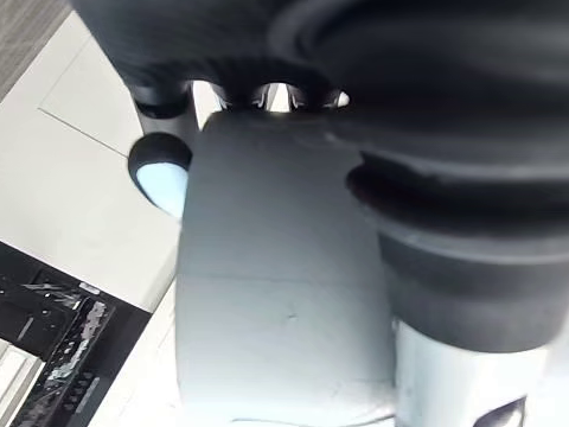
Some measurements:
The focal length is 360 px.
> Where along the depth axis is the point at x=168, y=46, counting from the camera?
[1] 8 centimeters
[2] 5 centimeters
[1]
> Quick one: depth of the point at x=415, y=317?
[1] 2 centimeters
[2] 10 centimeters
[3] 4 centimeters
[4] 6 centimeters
[4]
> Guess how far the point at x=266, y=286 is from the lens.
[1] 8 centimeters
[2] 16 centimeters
[1]
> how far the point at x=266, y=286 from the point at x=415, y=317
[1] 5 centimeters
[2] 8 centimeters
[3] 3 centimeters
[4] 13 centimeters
[3]
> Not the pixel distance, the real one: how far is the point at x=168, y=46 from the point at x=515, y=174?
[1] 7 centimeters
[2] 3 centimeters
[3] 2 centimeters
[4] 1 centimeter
[1]
